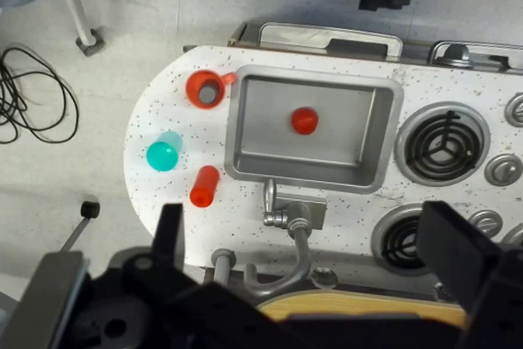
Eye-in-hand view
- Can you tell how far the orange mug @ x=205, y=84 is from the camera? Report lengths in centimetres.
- 60.6 cm
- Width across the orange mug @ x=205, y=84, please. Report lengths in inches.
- 2.3 in
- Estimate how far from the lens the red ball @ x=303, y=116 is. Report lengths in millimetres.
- 708 mm
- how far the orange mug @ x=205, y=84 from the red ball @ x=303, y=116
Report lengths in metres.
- 0.187 m
